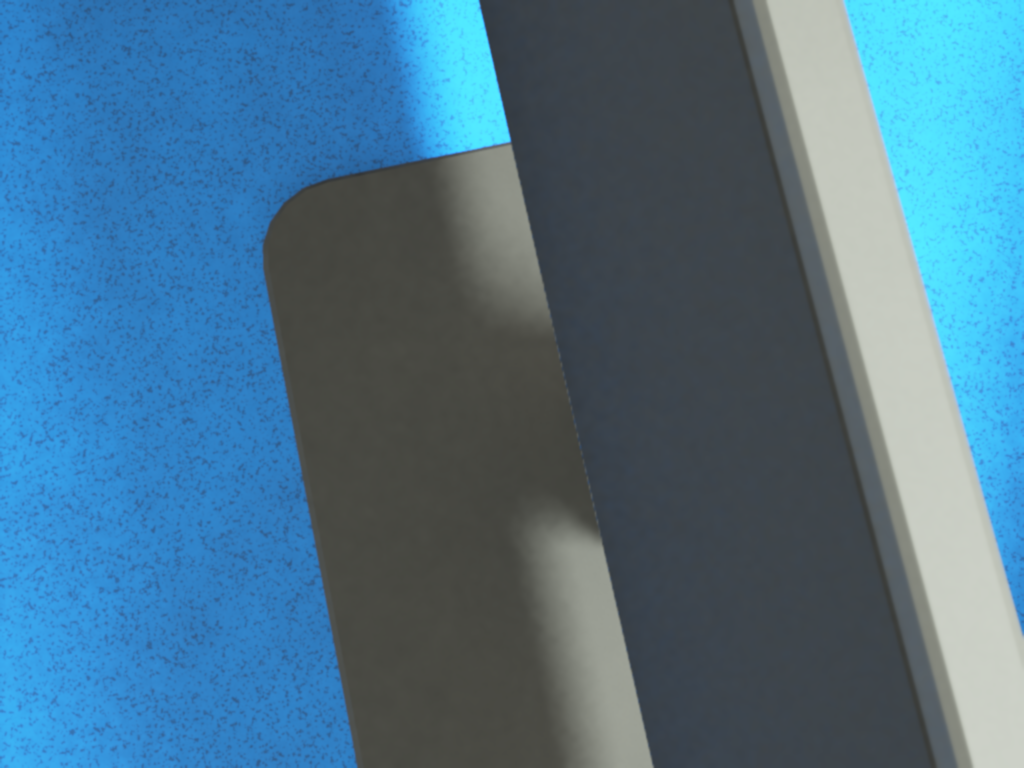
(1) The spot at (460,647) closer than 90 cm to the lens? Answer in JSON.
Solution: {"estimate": true}
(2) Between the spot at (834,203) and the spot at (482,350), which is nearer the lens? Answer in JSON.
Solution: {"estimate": "spot at (834,203)"}
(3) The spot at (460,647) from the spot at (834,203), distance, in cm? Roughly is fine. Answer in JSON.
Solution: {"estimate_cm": 42}
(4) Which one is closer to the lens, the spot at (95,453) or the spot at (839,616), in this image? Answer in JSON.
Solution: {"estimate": "spot at (839,616)"}
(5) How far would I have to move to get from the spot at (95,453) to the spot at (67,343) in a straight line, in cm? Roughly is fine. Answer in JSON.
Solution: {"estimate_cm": 4}
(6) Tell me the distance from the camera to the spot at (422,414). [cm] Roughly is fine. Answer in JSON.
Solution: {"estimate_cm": 60}
